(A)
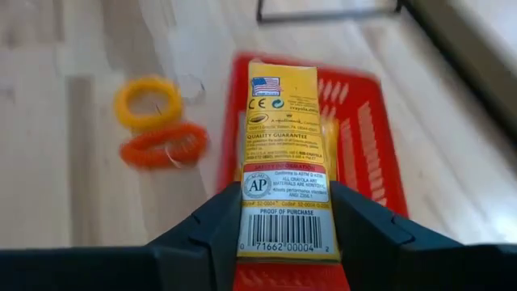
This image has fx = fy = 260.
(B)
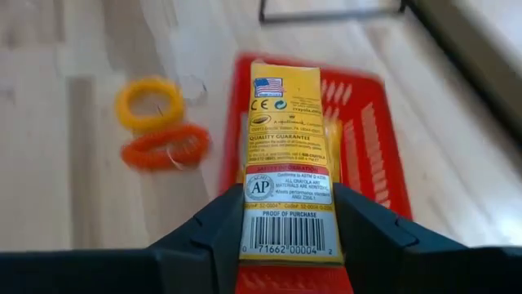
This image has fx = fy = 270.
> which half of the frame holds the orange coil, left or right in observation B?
left
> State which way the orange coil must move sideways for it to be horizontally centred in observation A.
right
